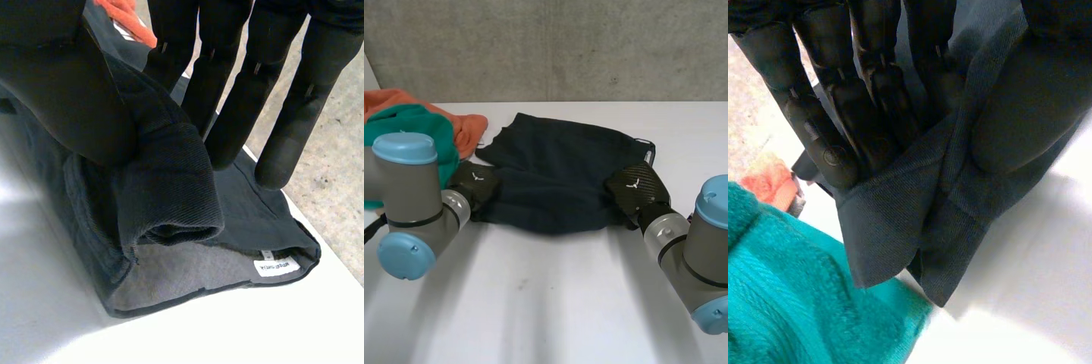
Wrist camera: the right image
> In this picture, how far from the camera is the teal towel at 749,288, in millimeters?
176 mm, roughly.
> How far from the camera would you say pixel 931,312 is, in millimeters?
Roughly 140 mm.
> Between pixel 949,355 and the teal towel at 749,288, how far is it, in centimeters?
The distance is about 12.1 cm.
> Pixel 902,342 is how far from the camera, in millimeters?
Close to 143 mm.
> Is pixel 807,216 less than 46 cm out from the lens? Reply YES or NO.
YES
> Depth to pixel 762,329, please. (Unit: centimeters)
Somewhere near 16.3 cm.
